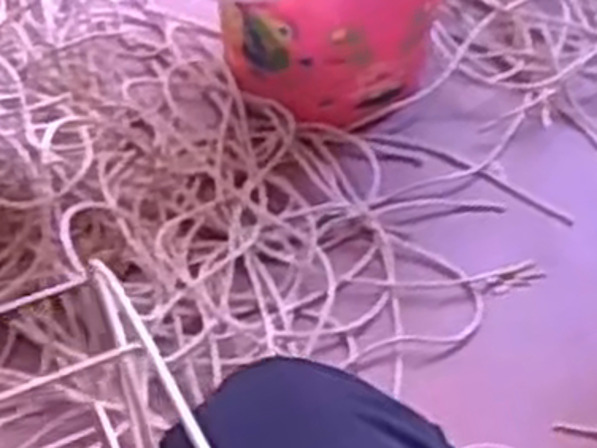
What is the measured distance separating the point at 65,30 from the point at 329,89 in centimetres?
24.9

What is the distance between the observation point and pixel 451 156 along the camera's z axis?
1.07 metres

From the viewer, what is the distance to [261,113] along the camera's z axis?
106.9 centimetres

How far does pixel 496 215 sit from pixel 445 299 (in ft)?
0.34

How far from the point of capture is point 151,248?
96.6cm

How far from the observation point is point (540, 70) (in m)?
1.11

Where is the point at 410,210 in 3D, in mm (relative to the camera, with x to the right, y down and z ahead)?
(95, -12, 1026)

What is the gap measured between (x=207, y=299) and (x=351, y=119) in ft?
0.76

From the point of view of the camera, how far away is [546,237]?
1.01 metres

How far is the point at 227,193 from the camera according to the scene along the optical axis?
1.00m

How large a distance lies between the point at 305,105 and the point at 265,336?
0.23 m

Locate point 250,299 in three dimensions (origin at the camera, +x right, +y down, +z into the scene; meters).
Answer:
(-0.038, 0.059, 0.939)

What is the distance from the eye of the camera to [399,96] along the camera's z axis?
43.47 inches

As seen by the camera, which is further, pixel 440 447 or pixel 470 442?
pixel 470 442

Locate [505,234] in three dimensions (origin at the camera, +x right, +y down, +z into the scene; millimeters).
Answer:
(175, 9, 1020)

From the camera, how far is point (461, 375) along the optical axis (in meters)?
0.93

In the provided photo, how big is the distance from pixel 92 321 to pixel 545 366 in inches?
13.78

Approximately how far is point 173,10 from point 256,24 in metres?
0.17

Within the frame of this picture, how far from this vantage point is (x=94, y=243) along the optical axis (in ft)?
3.18
